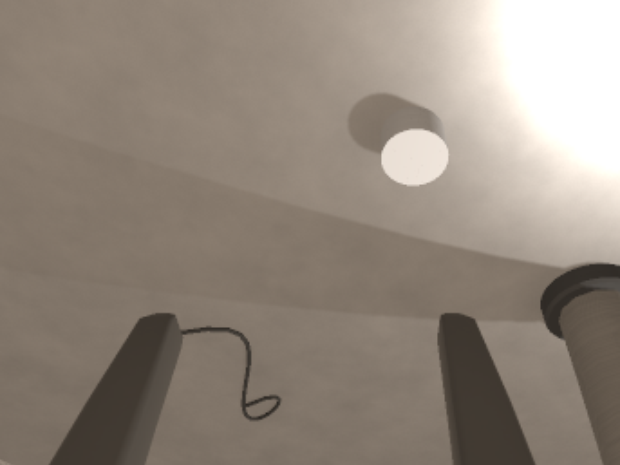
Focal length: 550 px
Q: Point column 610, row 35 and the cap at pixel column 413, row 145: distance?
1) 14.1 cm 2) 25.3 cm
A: 1)
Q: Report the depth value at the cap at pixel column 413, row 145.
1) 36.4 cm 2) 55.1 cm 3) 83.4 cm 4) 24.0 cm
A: 1)
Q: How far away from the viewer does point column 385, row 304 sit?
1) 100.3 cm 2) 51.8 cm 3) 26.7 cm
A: 2)
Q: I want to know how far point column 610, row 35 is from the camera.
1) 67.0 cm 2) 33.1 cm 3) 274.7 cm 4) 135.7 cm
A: 2)
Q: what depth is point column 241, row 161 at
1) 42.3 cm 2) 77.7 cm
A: 1)
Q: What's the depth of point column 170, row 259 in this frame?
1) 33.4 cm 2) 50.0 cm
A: 2)
